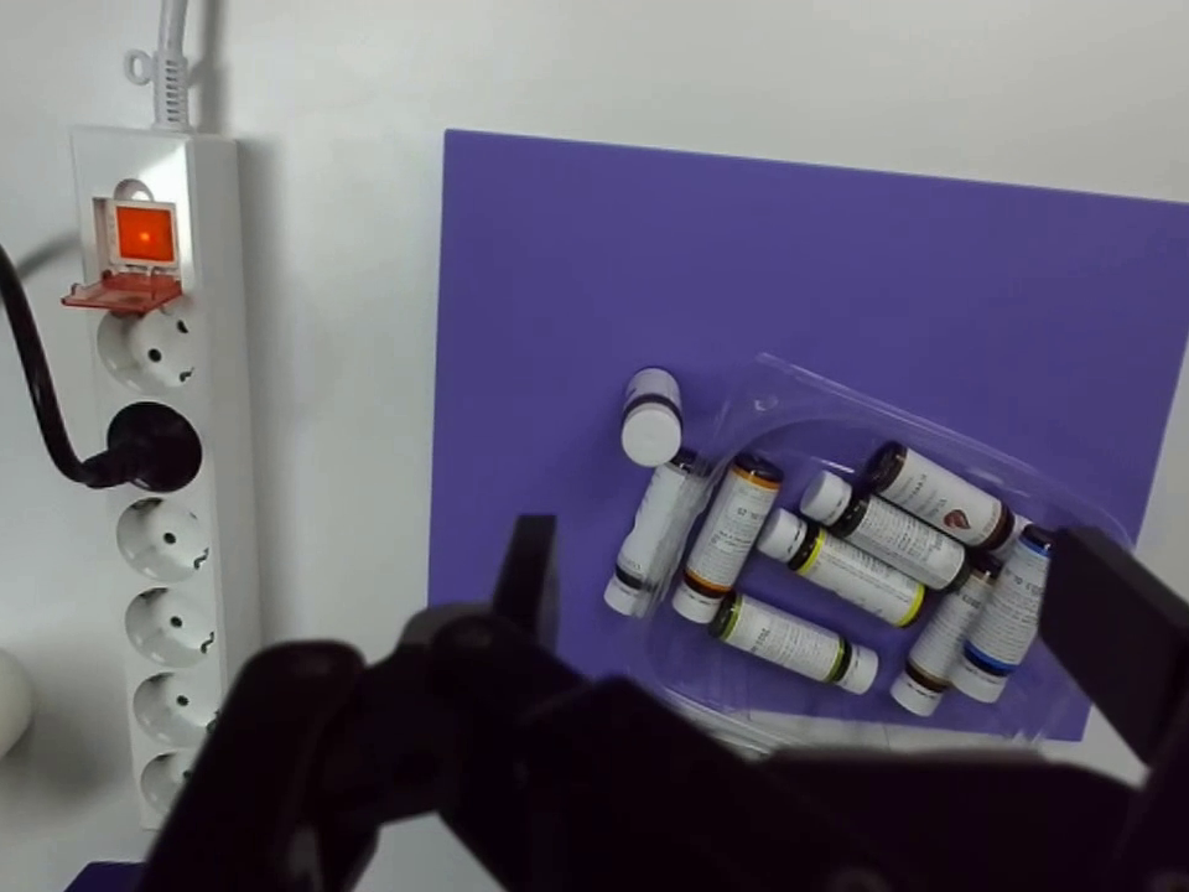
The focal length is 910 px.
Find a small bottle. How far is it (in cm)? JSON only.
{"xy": [761, 629], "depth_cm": 41.9}
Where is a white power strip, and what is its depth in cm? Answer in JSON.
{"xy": [155, 175], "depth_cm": 34.9}
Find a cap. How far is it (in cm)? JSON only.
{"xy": [826, 497], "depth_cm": 39.4}
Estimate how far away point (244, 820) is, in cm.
8.3
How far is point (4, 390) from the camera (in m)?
0.42
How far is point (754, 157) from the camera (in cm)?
38.2
